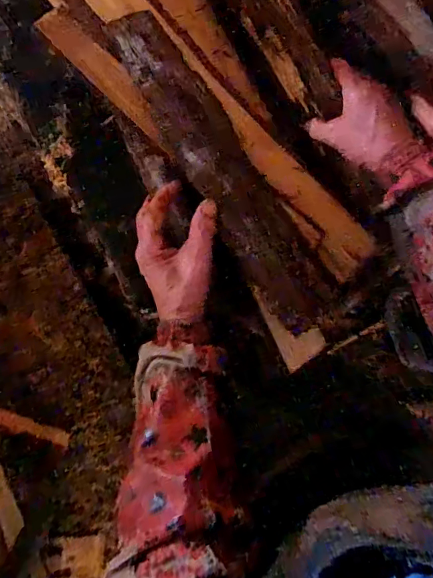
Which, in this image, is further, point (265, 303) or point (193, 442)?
point (265, 303)

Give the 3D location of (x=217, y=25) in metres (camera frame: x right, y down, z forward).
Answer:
(0.002, -0.321, 0.505)

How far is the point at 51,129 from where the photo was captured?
19.77 inches

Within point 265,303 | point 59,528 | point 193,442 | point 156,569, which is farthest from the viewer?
point 59,528

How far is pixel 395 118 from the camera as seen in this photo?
439 mm

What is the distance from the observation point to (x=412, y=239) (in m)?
0.441

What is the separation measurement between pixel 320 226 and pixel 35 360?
1.106 metres

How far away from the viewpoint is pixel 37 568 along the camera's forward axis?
103.6 centimetres

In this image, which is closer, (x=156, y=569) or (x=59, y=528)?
(x=156, y=569)

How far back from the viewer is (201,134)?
0.452 meters

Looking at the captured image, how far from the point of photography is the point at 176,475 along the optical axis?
1.312ft

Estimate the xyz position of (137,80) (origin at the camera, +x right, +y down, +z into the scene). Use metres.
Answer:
(-0.084, -0.225, 0.454)

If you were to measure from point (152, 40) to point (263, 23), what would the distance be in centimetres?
14.1

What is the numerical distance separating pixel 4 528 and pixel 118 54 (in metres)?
1.030

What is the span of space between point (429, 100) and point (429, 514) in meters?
0.339

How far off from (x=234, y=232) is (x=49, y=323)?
104.6 cm

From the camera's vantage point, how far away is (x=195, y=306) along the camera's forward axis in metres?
0.443

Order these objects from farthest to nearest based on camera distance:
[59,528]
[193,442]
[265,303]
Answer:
[59,528], [265,303], [193,442]

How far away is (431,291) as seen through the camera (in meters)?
0.444

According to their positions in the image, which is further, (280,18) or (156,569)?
(280,18)

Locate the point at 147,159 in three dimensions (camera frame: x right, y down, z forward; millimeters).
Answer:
(-77, -148, 492)

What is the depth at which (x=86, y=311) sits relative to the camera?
1.375 m

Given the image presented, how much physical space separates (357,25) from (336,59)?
0.043m
